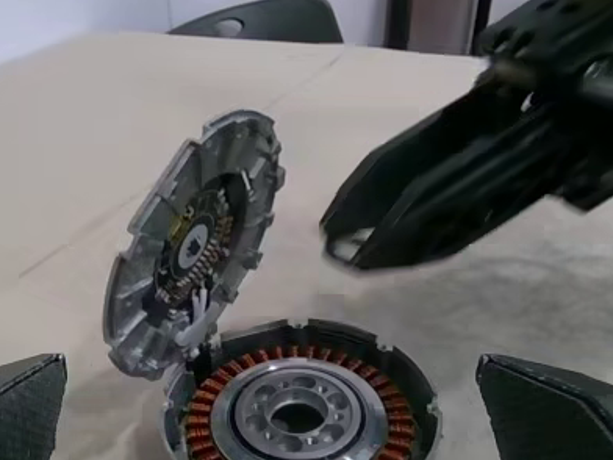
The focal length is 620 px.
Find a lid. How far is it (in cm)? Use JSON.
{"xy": [199, 226], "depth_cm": 18.4}
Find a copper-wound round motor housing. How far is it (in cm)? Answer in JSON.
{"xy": [304, 424], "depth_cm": 20.3}
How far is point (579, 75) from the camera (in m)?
0.156
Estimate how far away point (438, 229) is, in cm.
17.2
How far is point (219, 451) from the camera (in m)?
0.192
